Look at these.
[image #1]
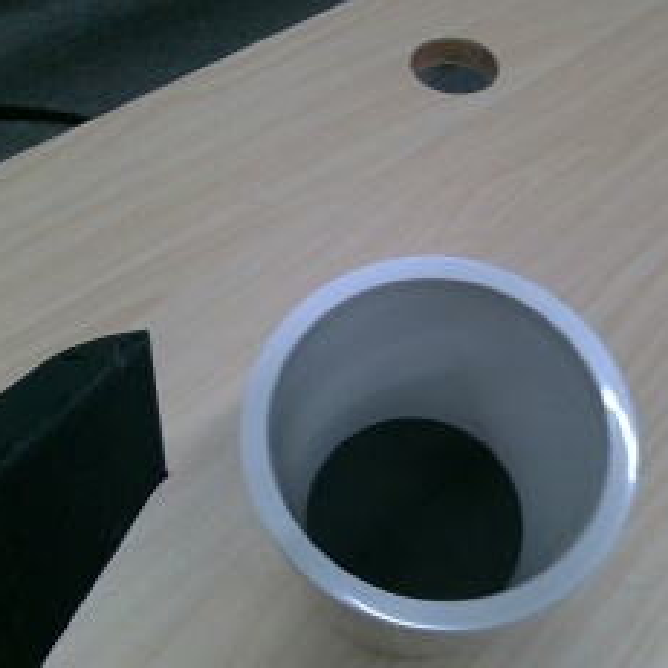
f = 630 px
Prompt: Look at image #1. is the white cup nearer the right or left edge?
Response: Right.

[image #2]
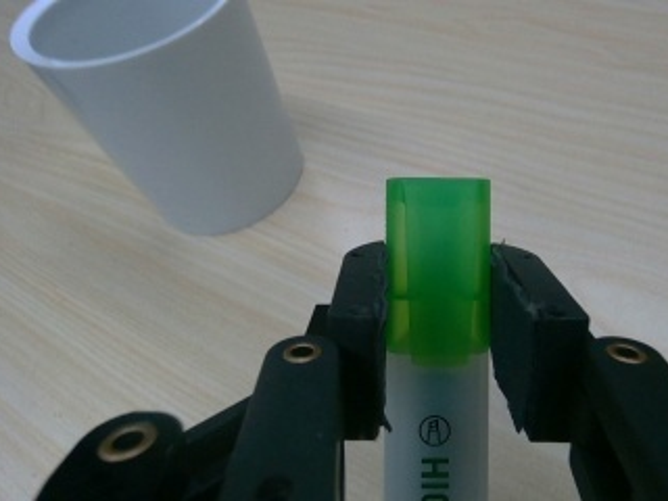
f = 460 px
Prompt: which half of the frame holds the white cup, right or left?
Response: Left.

